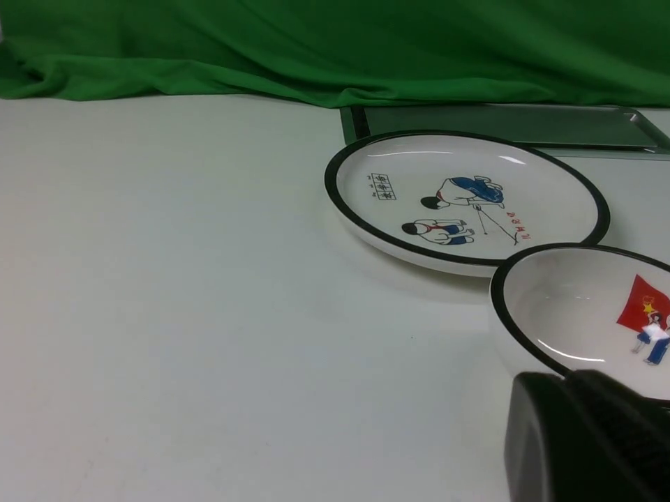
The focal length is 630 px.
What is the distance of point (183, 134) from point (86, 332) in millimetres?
254

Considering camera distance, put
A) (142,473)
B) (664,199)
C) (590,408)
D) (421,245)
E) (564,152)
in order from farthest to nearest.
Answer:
(564,152), (664,199), (421,245), (142,473), (590,408)

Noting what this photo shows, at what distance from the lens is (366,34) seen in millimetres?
598

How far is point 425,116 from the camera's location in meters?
0.60

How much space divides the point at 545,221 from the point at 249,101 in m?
0.31

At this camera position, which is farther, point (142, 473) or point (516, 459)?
point (142, 473)

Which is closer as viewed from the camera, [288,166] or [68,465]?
[68,465]

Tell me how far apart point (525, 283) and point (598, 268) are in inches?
1.66

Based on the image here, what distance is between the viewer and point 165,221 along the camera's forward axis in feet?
1.38

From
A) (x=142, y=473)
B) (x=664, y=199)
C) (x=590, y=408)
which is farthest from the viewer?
(x=664, y=199)

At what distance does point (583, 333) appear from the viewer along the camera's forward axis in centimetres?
32.8

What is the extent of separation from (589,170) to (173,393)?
0.40 meters

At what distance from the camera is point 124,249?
0.39 m

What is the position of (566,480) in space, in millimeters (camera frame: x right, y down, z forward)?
(31, 31, 86)

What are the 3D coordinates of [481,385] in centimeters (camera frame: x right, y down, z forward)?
(7.2, 6.7, 31.4)

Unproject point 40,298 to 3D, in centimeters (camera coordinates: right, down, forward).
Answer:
(-16.3, 2.6, 34.5)

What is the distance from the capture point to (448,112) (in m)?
0.61

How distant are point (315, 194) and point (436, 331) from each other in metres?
0.16

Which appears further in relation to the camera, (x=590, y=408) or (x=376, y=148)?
(x=376, y=148)

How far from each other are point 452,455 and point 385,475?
0.107 feet

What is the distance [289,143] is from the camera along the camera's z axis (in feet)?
1.75

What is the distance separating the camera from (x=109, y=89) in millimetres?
580

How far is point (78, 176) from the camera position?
0.46 m
